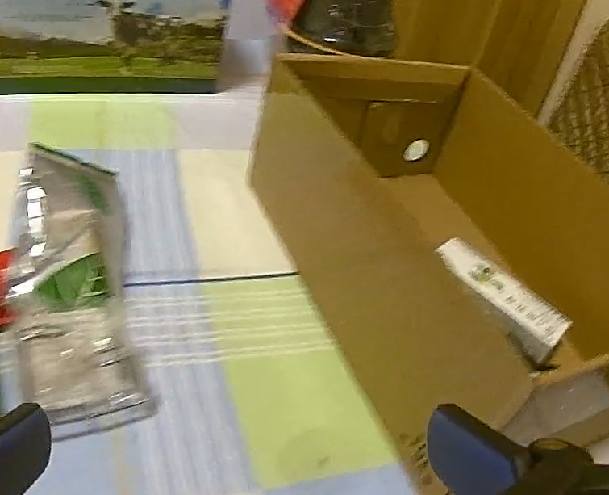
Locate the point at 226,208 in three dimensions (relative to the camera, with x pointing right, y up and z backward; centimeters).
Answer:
(-6.7, 3.3, -51.4)

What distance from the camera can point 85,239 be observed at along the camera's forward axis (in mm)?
379

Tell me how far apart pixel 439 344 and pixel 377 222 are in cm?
8.3

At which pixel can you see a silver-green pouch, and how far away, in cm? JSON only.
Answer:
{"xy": [71, 284], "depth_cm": 35.8}

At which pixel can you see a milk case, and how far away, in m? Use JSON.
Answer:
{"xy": [99, 6], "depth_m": 0.547}

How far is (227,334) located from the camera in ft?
1.344

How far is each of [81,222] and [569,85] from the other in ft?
2.876

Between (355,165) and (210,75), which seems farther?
(210,75)

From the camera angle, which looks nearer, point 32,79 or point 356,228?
point 356,228

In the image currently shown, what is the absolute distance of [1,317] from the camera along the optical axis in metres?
0.359

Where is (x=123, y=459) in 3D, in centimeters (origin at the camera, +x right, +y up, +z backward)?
(-10.1, -12.0, -31.6)

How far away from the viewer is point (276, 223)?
19.57 inches

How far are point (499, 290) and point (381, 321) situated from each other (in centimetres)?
15.4

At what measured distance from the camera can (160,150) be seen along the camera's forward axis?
0.556m

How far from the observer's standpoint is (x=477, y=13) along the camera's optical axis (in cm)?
91.2

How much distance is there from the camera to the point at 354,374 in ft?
1.326

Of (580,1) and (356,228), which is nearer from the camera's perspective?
(356,228)

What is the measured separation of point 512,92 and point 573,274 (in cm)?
68.2

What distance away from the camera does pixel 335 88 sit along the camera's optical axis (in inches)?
20.02
